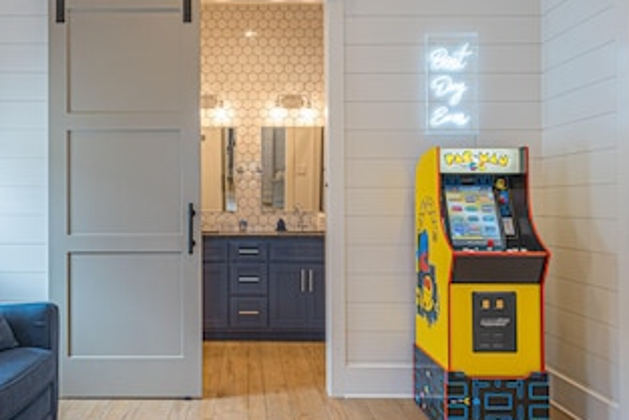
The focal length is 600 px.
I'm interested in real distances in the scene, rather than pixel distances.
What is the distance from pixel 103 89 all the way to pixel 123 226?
85 centimetres

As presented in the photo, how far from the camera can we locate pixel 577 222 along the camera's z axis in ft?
11.6

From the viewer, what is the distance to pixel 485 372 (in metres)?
3.17

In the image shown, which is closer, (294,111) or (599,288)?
(599,288)

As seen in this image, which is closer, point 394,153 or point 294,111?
point 394,153

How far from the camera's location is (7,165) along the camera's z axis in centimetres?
349

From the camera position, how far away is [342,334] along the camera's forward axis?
3.74 meters

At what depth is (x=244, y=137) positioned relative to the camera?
582cm

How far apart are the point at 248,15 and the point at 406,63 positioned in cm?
248

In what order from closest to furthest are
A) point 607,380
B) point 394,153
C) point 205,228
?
point 607,380 → point 394,153 → point 205,228

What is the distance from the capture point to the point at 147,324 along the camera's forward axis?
141 inches

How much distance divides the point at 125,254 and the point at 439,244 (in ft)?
6.03

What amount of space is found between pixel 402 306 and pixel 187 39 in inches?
83.4

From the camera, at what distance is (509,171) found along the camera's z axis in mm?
3276

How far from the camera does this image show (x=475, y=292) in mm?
3167

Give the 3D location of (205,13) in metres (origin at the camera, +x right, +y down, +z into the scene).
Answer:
(-1.09, -1.94, 5.85)

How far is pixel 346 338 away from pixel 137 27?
91.3 inches

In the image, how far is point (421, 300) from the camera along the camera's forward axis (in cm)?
359

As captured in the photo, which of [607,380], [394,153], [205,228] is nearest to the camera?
[607,380]

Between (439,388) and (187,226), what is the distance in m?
1.70

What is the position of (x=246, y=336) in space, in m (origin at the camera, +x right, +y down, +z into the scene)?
(-0.63, 1.14, 5.31)

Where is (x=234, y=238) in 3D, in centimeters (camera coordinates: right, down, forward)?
(-74, 26, 528)

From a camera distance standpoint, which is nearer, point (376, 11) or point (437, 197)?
point (437, 197)
